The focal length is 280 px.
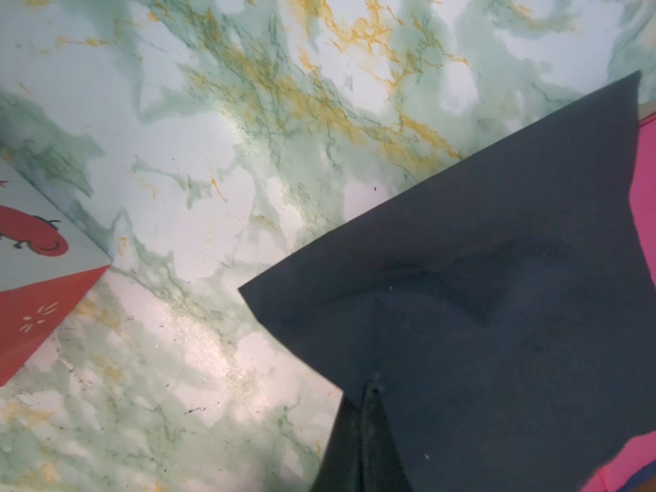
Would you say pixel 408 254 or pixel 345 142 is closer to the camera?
pixel 408 254

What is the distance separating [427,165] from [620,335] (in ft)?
0.478

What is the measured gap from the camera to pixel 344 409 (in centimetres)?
7.7

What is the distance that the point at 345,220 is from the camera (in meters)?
0.190

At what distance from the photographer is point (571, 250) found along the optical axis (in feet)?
0.460

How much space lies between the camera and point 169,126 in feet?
0.602

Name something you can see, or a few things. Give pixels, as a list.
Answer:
- black napkin (495, 277)

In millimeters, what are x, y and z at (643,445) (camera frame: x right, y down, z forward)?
(195, 116, 155)

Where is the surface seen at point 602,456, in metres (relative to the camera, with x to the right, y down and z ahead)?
(0.168, 0.121, 0.157)

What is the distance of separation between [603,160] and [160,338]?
0.928 feet

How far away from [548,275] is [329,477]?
150mm

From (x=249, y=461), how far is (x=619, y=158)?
0.953ft

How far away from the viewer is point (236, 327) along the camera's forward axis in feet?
0.647

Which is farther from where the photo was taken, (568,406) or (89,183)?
(89,183)

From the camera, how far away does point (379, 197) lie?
18.8 centimetres

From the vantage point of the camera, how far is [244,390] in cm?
20.2

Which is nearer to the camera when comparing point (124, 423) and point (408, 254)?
point (408, 254)

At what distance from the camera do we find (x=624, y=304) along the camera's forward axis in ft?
0.463
